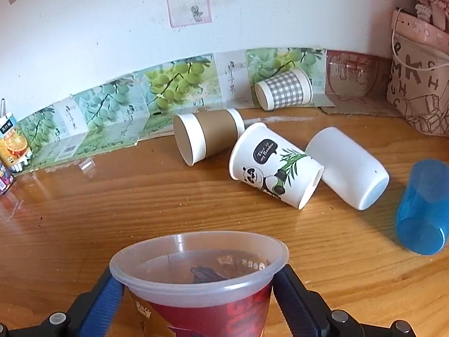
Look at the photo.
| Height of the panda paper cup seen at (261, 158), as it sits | 6.7 cm |
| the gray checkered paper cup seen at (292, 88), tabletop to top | 6.3 cm |
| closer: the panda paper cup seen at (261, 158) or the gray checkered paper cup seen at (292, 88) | the panda paper cup |
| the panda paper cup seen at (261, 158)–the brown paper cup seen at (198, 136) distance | 9.5 cm |
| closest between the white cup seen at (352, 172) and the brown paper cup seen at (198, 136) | the white cup |
